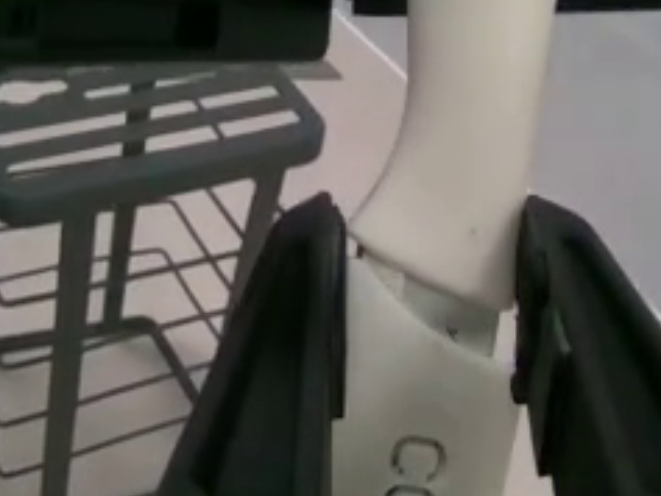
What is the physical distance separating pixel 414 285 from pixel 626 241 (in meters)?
0.726

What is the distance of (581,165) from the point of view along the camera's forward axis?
0.833m

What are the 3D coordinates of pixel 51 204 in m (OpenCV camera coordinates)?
(-0.087, -0.013, 0.289)

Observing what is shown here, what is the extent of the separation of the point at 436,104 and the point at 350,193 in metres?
0.541

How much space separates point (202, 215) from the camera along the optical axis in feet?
1.936

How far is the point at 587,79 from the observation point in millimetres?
813

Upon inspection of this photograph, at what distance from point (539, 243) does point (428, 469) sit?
3.3 cm

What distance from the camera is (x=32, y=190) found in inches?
11.24

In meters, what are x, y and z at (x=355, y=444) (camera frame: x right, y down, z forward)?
(0.003, 0.025, 0.117)

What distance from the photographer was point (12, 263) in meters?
0.512

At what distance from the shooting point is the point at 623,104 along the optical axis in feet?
2.587

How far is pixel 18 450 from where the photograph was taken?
16.47 inches

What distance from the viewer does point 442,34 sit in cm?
11.4

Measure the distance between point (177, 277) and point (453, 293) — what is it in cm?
42.6

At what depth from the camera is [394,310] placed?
0.374 ft

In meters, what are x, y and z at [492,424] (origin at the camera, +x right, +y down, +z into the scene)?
(0.021, 0.023, 0.119)
